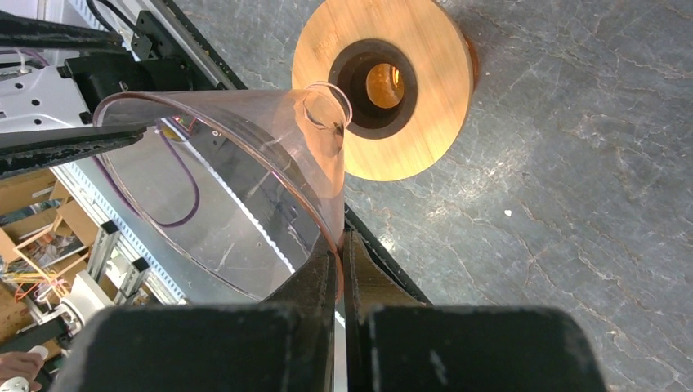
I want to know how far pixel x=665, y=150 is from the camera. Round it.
27 cm

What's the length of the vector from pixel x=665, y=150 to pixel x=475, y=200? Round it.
15 cm

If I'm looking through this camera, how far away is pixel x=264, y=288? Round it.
16 cm

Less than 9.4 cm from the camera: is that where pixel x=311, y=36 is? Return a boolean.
False

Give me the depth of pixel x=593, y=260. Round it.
33 cm

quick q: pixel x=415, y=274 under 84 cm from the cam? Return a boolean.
True

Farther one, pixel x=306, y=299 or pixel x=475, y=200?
Pixel x=475, y=200

